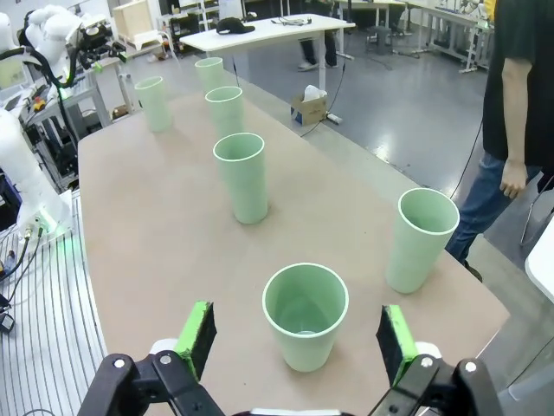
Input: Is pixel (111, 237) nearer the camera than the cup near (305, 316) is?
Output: No.
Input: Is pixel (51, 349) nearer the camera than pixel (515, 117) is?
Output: Yes.
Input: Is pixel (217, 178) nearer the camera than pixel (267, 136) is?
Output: Yes.
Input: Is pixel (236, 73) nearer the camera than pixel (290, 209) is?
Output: No.
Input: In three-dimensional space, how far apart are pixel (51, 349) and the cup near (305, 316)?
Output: 647 millimetres.
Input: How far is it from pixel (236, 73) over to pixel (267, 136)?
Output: 3536 millimetres.
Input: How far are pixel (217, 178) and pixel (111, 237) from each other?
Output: 281 millimetres.
